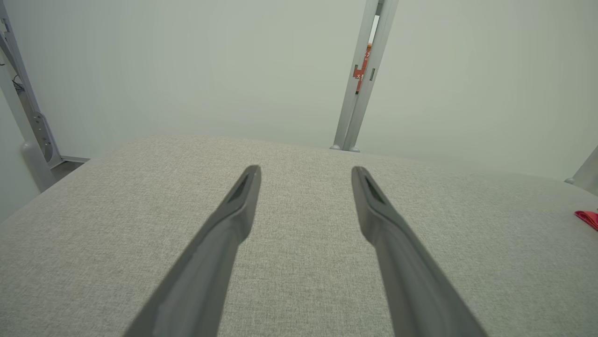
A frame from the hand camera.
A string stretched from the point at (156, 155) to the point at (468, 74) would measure 85 cm.
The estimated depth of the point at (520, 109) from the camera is 74 cm.
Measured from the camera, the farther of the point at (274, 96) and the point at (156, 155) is the point at (274, 96).
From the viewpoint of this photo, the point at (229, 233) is 7 cm away.
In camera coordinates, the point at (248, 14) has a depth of 60 cm.
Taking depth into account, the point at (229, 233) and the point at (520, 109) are 102 cm apart.
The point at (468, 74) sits 68 cm from the camera.
